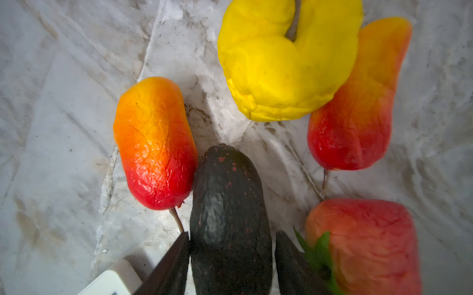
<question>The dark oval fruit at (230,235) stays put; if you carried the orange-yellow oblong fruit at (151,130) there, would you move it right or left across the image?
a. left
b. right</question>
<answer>b.</answer>
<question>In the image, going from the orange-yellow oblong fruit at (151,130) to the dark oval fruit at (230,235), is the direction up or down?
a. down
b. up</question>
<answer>a.</answer>
